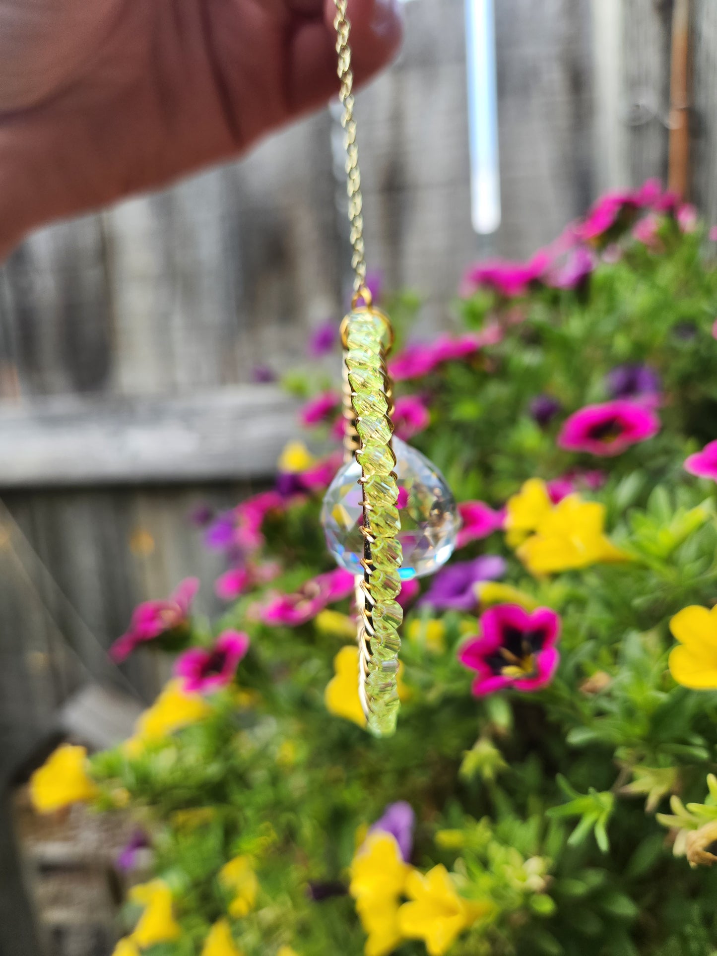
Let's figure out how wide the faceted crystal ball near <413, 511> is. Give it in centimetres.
3.1
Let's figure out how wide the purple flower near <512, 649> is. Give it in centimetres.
2.7
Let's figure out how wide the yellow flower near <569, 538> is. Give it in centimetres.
2.4
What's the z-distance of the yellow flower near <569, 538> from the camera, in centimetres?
25.9
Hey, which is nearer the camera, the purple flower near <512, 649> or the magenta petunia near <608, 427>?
purple flower
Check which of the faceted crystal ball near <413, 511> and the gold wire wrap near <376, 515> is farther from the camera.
faceted crystal ball
